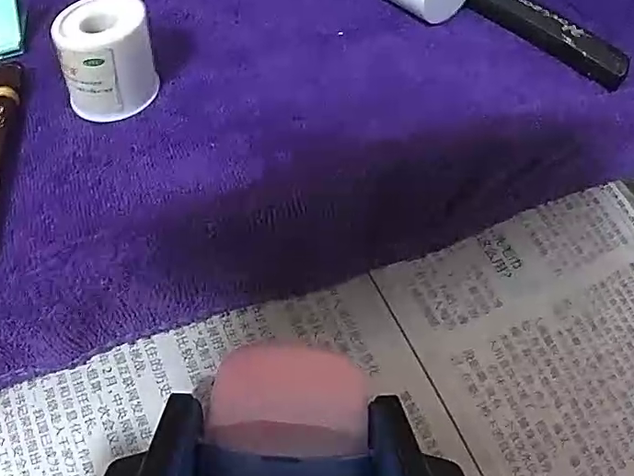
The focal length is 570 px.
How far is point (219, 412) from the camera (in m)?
0.110
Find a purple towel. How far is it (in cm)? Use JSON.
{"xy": [319, 136], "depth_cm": 16.6}
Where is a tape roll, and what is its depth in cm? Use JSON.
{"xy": [99, 37], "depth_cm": 14.6}
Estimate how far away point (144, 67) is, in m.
0.161
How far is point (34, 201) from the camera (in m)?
0.152
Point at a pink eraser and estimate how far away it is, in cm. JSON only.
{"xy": [279, 399], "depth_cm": 11.1}
